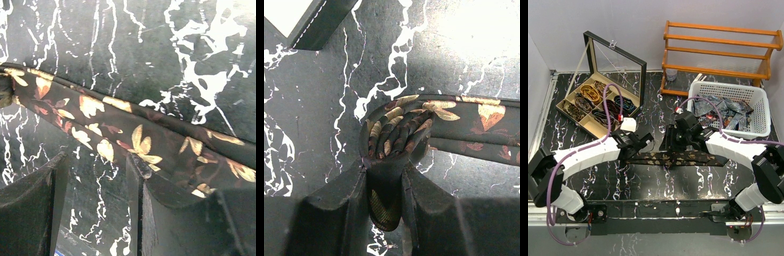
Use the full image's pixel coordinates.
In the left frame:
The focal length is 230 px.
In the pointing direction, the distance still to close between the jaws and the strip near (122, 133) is 42 mm.
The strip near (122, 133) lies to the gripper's right.
